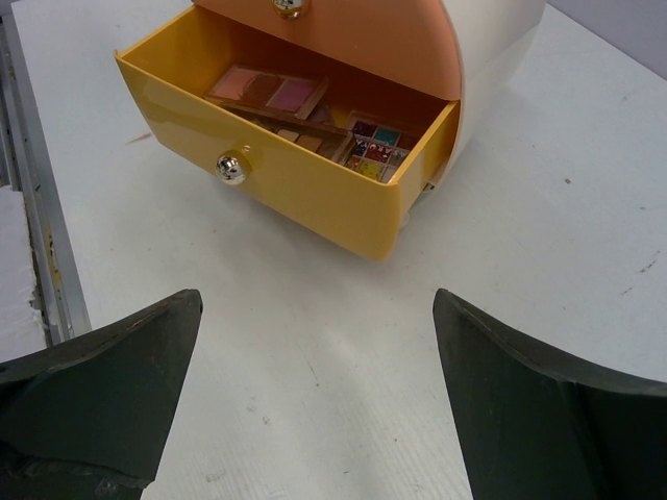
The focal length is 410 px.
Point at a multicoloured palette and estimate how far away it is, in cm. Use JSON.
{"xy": [383, 148], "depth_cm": 31.2}
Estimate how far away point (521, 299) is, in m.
0.358
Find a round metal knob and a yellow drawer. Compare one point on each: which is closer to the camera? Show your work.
Round metal knob: pixel (230, 172), depth ≈ 26.3 cm
Yellow drawer: pixel (170, 68), depth ≈ 31.0 cm
Depths: 26.3 < 31.0
Closer to the camera: round metal knob
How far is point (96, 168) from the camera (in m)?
0.457
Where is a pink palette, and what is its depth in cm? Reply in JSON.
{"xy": [244, 88], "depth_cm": 33.5}
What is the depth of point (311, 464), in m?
0.299
